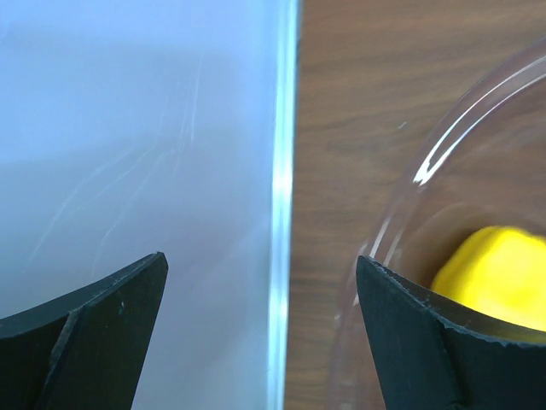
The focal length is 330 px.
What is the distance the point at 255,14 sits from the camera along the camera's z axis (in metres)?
0.304

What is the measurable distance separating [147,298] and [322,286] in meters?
0.221

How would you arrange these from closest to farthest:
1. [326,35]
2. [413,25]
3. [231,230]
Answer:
[231,230]
[413,25]
[326,35]

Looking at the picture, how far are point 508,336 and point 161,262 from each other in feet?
0.402

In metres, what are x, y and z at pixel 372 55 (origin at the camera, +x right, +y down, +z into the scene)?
(0.089, -0.144, 0.313)

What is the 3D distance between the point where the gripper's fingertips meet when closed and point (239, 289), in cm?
15.6

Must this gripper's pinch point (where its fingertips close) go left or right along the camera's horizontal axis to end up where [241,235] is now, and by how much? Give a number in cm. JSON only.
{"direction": "left", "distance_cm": 2.5}

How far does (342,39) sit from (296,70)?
0.173ft

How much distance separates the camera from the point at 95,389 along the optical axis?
0.296 ft

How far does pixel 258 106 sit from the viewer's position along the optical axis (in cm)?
31.3

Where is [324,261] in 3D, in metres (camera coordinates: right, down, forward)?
(0.044, 0.052, 0.322)

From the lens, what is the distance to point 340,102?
12.63 inches

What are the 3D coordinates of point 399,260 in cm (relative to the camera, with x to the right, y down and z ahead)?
(11.0, 4.8, 30.1)

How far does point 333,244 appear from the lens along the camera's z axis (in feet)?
1.046

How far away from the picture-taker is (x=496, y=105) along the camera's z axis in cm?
28.2

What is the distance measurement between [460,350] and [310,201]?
0.865ft

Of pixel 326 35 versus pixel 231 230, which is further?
pixel 326 35

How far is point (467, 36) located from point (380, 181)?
0.482ft

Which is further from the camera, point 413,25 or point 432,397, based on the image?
point 413,25

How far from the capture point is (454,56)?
292mm

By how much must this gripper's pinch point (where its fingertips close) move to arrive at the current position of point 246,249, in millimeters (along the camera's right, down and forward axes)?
(-21, 14, 156)

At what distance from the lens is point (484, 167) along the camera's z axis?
0.283 metres

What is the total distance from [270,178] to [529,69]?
0.245 meters

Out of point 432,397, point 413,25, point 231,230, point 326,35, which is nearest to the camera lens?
point 432,397

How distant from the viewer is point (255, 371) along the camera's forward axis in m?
0.333

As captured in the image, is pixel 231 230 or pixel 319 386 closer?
pixel 231 230

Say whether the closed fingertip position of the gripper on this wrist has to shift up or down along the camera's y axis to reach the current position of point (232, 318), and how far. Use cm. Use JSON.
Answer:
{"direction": "down", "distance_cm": 7.1}
